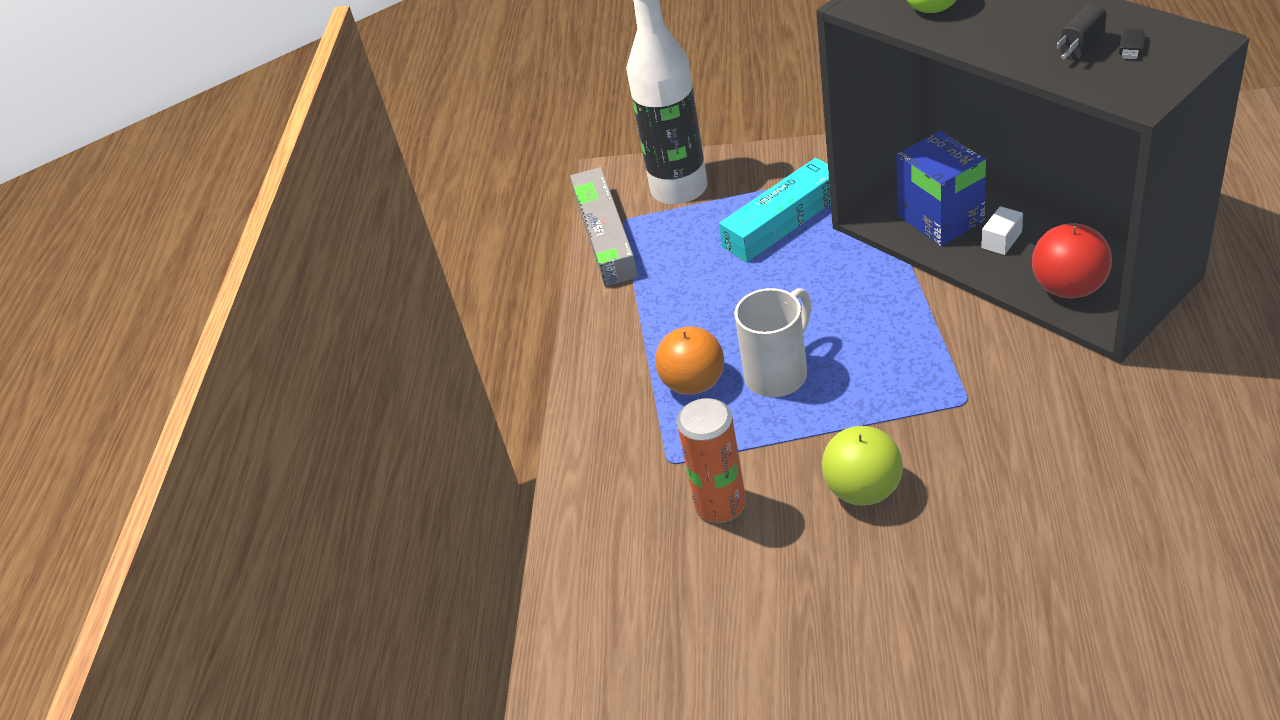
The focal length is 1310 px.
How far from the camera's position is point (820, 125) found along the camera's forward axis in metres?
2.941

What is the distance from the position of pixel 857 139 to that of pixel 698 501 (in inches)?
19.90

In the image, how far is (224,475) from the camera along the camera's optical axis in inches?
48.11

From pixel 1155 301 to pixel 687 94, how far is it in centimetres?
59.1

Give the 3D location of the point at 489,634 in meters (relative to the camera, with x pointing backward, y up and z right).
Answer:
(-2.059, -0.431, -0.236)

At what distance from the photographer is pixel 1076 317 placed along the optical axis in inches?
55.93

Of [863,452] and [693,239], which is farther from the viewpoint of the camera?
[693,239]

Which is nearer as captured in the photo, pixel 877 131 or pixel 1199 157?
pixel 1199 157

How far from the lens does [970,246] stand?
152.8cm

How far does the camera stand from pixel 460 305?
8.869 ft

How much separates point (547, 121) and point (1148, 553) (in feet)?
7.116

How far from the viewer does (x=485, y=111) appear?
3202 millimetres

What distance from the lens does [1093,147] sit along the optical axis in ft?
4.768

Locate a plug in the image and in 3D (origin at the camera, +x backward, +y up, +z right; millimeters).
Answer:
[1131, 43], at (-1247, 301, 467)

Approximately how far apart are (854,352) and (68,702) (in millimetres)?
858

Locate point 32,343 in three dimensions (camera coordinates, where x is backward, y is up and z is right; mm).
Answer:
(-2844, 36, -1317)

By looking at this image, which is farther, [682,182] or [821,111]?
[821,111]

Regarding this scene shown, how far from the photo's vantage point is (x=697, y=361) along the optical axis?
1.397m
